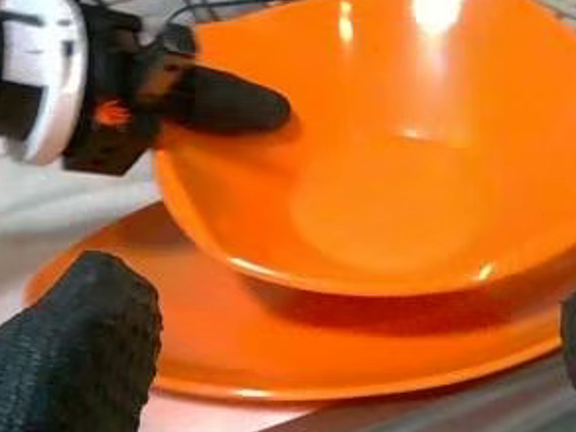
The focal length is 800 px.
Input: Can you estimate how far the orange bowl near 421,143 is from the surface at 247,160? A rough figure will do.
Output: 9cm.
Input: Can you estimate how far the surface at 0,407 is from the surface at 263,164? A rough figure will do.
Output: 29cm.
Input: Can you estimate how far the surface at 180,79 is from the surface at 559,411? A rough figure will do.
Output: 19cm.
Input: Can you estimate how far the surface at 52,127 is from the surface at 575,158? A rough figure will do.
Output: 20cm.
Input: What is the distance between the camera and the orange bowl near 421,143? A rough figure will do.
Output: 38cm.
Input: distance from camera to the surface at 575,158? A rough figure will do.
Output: 31cm.
